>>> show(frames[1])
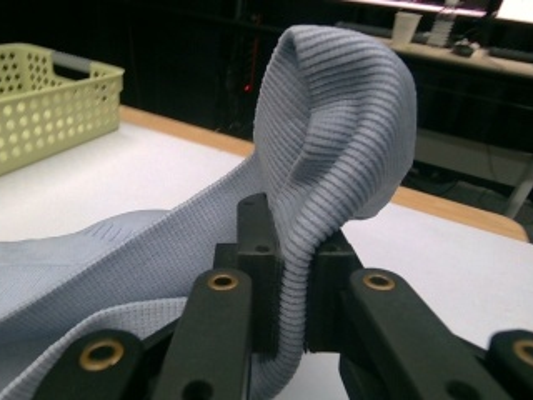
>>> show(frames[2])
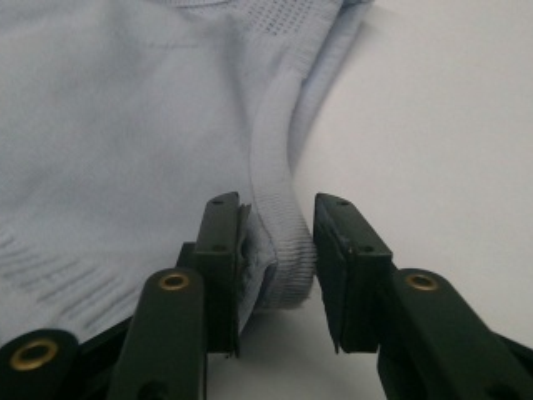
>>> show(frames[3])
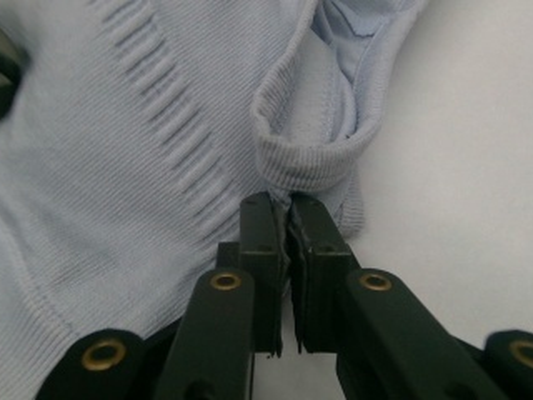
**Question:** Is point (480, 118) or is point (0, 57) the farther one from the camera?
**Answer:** Point (480, 118).

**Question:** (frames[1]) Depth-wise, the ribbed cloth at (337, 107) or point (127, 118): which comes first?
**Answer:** The ribbed cloth at (337, 107).

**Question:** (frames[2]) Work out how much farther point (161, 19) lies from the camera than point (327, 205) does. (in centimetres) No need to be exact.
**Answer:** 9 centimetres.

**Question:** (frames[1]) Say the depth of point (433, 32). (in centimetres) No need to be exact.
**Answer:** 121 centimetres.

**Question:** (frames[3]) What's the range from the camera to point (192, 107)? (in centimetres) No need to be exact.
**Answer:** 10 centimetres.

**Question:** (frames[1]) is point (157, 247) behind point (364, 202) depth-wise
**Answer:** Yes.

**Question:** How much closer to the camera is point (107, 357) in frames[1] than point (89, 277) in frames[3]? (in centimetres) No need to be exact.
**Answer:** 3 centimetres.

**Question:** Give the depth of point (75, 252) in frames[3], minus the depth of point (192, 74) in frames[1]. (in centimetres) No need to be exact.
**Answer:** -163 centimetres.

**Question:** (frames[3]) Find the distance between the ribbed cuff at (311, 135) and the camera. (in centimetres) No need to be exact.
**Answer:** 10 centimetres.

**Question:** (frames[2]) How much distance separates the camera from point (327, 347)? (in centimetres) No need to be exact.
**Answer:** 13 centimetres.

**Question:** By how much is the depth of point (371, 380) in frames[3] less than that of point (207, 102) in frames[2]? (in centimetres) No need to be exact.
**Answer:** 10 centimetres.

